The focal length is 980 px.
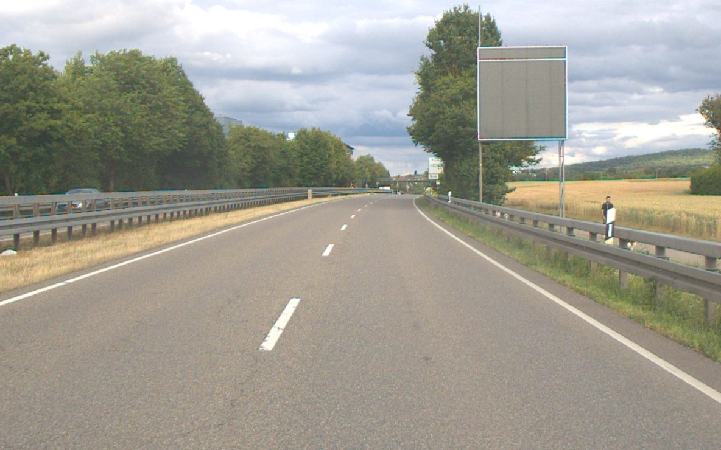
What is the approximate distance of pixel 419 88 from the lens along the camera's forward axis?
74884mm

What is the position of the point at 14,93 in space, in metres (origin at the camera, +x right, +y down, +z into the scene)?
(-20.41, -7.40, 58.51)

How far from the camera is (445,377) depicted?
25.9 feet

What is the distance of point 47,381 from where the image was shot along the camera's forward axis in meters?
7.63

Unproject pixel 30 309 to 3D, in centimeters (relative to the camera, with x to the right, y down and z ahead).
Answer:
(-386, 94, 1170)

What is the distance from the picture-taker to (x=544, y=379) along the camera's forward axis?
7.70m

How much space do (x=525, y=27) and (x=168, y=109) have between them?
142 ft

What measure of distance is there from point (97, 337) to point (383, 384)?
3.51 metres

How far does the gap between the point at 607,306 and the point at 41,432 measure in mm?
8223

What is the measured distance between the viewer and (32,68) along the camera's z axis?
59.2 meters

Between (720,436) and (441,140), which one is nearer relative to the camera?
(720,436)

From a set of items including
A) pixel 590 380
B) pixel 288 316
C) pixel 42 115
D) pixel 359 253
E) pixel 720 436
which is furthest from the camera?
pixel 42 115

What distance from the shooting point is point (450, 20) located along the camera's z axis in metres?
66.0

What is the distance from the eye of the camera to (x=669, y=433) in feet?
20.1

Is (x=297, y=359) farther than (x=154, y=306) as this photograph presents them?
No

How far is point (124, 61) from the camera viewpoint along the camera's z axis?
74962mm

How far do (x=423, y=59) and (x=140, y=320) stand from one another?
188 ft

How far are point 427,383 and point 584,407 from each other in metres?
1.32

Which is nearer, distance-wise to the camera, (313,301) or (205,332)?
(205,332)

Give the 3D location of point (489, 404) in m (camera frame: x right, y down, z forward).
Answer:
(0.91, 1.19, 6.92)

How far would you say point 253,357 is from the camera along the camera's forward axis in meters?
8.72

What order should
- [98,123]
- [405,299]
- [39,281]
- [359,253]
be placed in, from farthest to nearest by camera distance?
[98,123], [359,253], [39,281], [405,299]

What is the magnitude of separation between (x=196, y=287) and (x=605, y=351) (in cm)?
700
